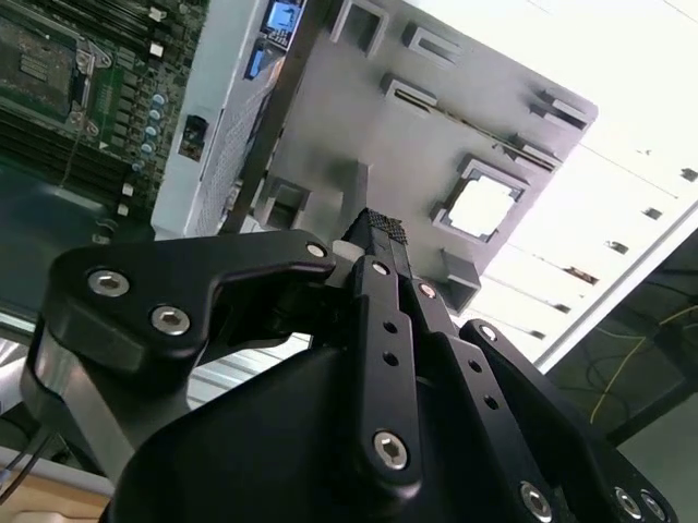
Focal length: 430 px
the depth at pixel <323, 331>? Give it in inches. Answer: Close to 4.5 in.
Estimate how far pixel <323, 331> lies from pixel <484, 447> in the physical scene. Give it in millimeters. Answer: Close to 52 mm.
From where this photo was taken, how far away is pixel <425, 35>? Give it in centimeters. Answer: Roughly 28.6 cm.
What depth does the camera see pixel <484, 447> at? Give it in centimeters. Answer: Looks like 7.4 cm.
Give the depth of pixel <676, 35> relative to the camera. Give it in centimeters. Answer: Maybe 30.5 cm.
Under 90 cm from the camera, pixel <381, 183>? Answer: Yep.
